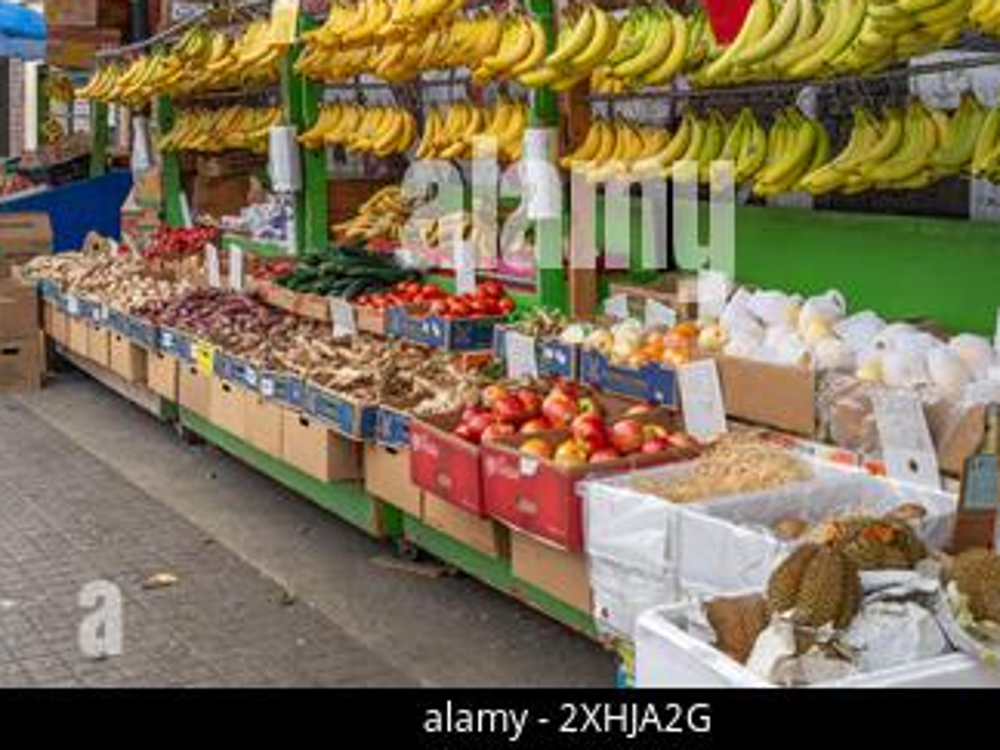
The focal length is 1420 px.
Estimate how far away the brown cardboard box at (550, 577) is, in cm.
475.4
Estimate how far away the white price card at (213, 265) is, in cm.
914.1
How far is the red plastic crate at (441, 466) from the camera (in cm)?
522.7
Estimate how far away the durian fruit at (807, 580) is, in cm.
306.1
